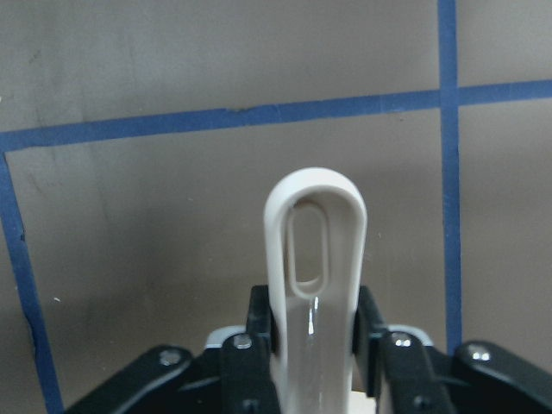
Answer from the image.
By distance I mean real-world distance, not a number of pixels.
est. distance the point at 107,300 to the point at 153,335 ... 3 cm
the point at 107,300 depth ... 22 cm
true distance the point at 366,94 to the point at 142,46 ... 12 cm
